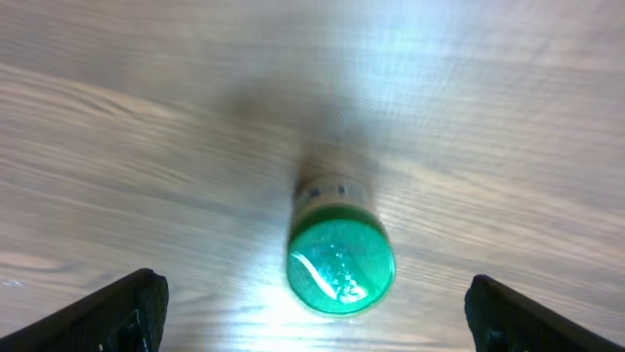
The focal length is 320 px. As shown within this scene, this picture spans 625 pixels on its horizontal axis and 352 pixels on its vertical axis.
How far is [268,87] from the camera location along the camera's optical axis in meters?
0.21

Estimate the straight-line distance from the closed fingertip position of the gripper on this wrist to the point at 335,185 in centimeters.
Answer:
12.2

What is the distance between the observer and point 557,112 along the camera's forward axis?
0.699 feet

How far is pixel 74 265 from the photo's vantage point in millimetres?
260

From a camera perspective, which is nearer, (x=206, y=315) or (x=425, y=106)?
(x=425, y=106)

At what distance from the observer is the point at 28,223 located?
248mm

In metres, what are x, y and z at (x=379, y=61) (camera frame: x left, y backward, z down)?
(-0.042, -0.205, -0.075)

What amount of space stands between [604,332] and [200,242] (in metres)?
0.35

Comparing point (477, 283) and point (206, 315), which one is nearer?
point (477, 283)

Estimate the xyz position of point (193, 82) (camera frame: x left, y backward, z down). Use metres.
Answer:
(0.081, -0.212, -0.063)

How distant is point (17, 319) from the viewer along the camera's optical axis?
279 millimetres

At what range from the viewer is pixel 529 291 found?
259 mm

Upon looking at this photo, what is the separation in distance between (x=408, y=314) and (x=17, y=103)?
0.34 metres

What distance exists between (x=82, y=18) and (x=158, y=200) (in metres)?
0.13

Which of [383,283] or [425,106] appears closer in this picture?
[383,283]

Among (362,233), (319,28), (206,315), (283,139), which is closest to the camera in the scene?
(362,233)

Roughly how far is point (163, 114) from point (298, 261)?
0.14m

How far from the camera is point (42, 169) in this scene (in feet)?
0.77

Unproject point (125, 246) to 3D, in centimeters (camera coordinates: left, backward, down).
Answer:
(15.2, -25.3, 5.6)

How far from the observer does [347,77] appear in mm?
209

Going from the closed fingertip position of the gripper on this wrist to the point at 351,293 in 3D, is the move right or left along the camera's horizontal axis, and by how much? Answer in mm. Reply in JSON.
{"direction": "right", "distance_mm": 19}

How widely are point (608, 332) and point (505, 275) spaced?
4.45 inches

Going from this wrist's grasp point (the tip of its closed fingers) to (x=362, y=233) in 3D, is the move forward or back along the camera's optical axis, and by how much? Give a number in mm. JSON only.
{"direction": "forward", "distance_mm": 58}

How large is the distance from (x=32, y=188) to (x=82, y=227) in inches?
1.77

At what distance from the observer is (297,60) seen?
0.21m

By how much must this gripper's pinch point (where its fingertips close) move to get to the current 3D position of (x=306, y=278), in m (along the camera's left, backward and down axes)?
(0.003, -0.060, 0.016)

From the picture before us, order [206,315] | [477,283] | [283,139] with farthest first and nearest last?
[206,315] → [283,139] → [477,283]
